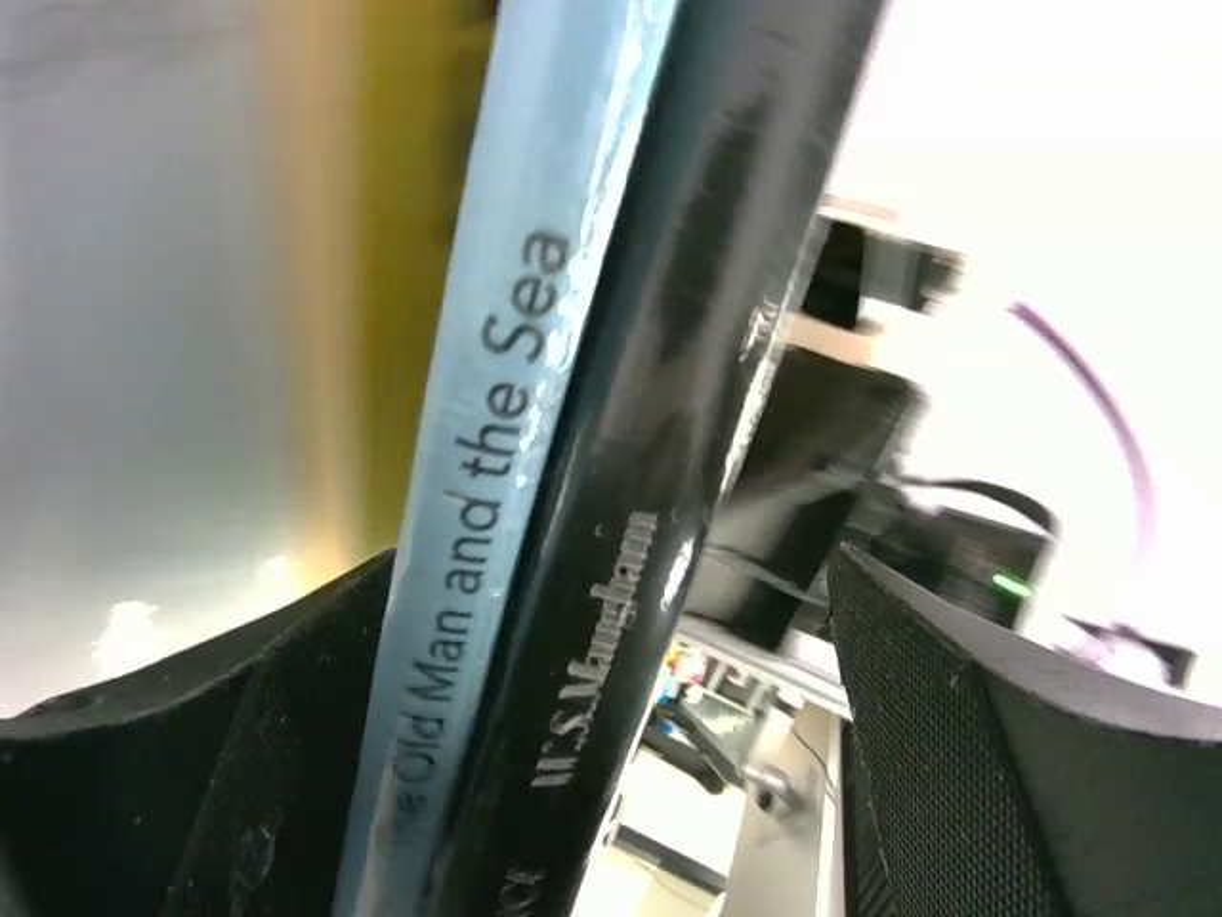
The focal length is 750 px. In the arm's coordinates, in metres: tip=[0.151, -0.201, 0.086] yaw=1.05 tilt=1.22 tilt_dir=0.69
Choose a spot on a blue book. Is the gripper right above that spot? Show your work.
Blue book: pixel (569, 77)
Spot straight below the gripper: (276, 425)
Offset right in the picture ≈ 0.018 m
Offset up in the picture ≈ 0.097 m
Picture right, in the arm's axes = (cos(yaw), sin(yaw)) = (cos(1.05), sin(1.05)) = (0.498, 0.867)
Picture up, in the arm's axes = (-sin(yaw), cos(yaw)) = (-0.867, 0.498)
Move = offset right · picture right + offset up · picture up = 0.018 · (0.498, 0.867) + 0.097 · (-0.867, 0.498) = (-0.075, 0.064) m
New position = tip + move = (0.151, -0.201) + (-0.075, 0.064) = (0.076, -0.137) m
Distance to move = √((-0.075)² + 0.064²) = 0.099 m
Lined up (within 0.02 m)? 0.099 ≥ 0.02, so no
